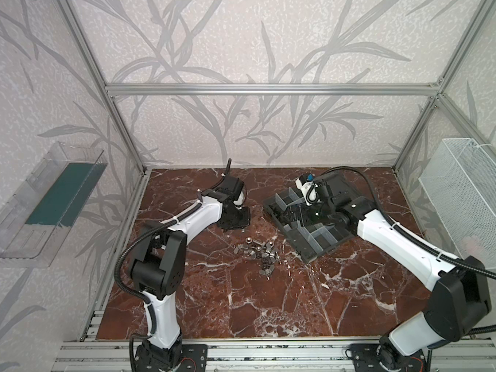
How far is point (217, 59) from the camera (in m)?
0.907
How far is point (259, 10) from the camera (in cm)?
80.0
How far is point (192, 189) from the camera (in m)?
1.159
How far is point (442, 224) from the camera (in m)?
0.814
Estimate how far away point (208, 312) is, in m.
0.837
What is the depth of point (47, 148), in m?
0.734
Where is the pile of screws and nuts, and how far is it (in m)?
(264, 251), 0.961 m
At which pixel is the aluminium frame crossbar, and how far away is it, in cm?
(407, 89), 96.5 cm
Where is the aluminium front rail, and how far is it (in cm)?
(90, 359), 76.5 cm
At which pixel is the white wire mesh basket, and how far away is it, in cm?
(476, 222), 80.9 cm
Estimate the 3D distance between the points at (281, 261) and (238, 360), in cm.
32.3
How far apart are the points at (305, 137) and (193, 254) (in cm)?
66.5
